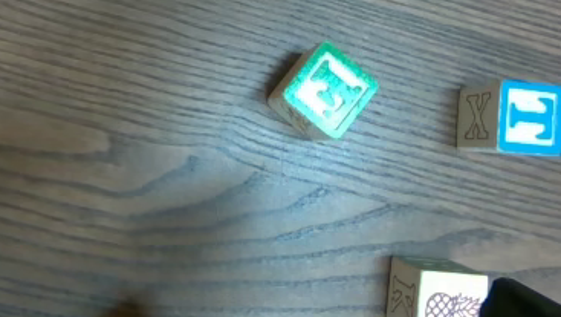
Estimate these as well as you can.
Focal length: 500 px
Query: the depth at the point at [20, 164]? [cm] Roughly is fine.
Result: The point at [20, 164] appears at a camera distance of 21 cm.
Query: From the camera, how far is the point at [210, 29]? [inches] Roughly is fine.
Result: In this image, the depth of the point at [210, 29] is roughly 9 in.
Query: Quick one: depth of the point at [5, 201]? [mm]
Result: From the lens, the point at [5, 201] is about 205 mm away.
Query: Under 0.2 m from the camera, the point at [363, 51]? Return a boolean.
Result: False
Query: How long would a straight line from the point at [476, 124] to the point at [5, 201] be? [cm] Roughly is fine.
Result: Between the point at [476, 124] and the point at [5, 201], the distance is 21 cm.
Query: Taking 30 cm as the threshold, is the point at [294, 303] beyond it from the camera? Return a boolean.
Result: False
